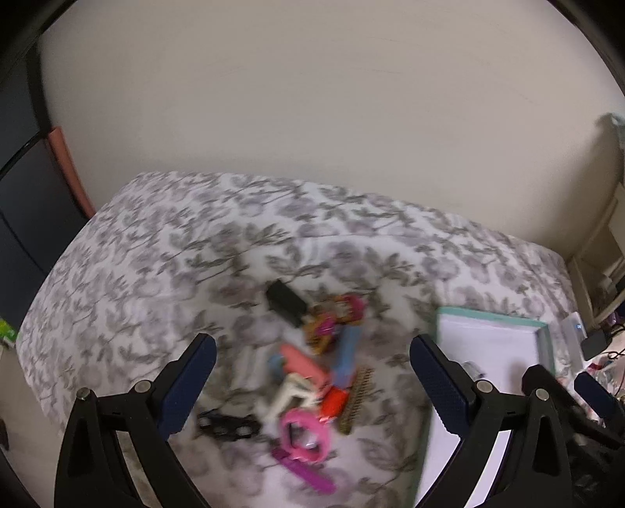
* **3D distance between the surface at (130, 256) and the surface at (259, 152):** 35.2 centimetres
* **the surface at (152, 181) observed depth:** 54.6 centimetres
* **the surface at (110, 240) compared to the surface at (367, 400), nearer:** the surface at (367, 400)
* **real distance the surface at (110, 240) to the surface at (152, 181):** 23.3 centimetres
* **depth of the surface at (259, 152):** 48.2 centimetres
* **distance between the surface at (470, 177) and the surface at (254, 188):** 44.4 centimetres
